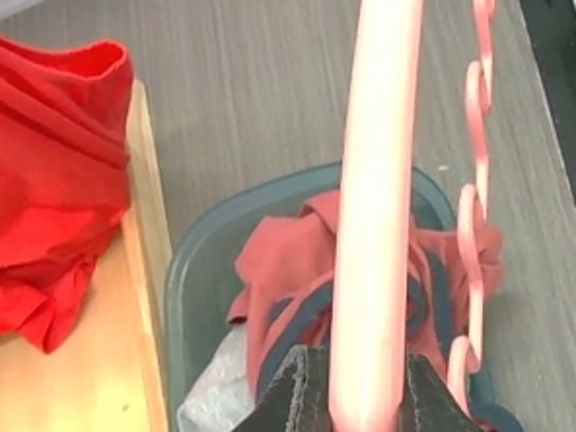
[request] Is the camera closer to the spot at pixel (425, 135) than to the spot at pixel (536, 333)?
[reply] nope
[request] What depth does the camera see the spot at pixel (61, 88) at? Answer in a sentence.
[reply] It's roughly 57 cm from the lens.
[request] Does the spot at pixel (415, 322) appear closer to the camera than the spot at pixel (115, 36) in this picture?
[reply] yep
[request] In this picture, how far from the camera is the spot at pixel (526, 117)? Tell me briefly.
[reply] About 63 cm from the camera.
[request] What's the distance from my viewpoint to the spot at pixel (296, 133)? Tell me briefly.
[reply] Around 72 cm.
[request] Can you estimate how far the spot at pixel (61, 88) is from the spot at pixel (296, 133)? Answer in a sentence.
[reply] It comes to 23 cm.
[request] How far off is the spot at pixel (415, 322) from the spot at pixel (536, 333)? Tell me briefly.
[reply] Roughly 15 cm in a straight line.
